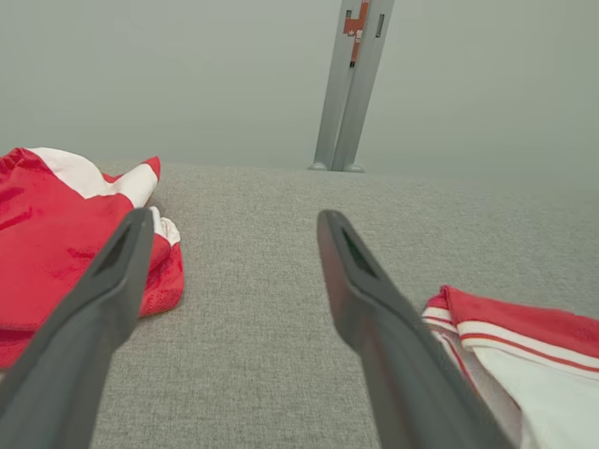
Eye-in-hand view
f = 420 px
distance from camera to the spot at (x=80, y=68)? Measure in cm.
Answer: 60.7 cm
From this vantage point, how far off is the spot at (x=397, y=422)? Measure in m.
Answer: 0.068 m
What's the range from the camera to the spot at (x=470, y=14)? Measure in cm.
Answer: 67.0 cm
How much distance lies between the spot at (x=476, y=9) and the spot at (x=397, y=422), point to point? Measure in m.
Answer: 0.746 m
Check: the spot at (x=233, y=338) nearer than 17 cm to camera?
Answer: No
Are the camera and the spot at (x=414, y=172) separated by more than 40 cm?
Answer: Yes
